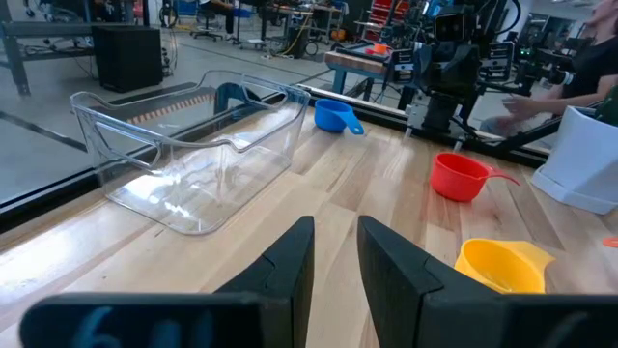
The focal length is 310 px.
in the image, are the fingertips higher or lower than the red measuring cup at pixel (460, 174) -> lower
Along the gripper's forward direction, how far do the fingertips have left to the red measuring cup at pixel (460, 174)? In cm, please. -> 32.1
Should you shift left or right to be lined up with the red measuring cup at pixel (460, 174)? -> right
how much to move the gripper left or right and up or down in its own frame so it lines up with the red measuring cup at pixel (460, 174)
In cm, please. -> right 20.0 / down 9.2
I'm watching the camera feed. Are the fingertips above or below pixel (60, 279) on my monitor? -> above
